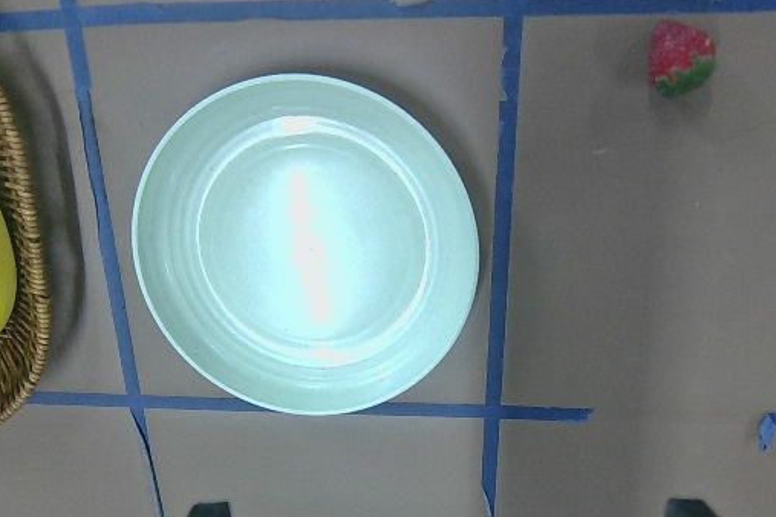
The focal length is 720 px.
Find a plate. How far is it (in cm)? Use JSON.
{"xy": [306, 234], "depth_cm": 41.4}
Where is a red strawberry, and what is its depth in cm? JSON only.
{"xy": [683, 51], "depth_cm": 34.3}
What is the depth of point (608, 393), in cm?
44.5
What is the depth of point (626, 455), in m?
0.462
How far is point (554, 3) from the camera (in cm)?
36.4
